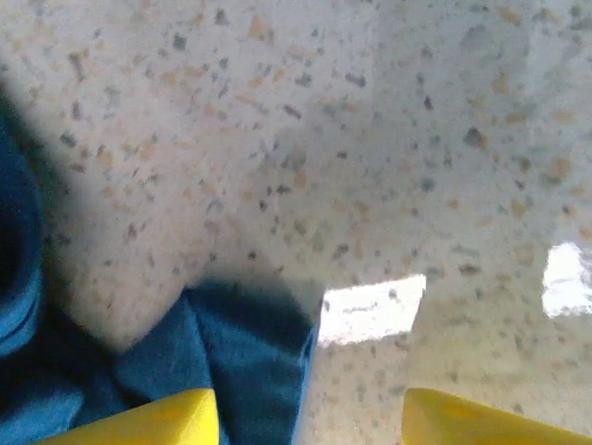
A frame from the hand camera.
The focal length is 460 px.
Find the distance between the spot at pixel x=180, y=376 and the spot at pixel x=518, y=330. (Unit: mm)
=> around 73 millimeters
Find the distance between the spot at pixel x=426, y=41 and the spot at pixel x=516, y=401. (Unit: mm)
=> around 74 millimeters
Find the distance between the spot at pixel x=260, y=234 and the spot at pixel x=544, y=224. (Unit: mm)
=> around 51 millimeters
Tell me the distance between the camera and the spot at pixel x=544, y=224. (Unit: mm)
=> around 77 millimeters
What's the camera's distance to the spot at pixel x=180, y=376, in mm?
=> around 105 millimeters
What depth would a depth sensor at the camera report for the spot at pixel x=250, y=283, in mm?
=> around 97 millimeters
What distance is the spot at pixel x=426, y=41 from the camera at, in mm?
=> around 70 millimeters
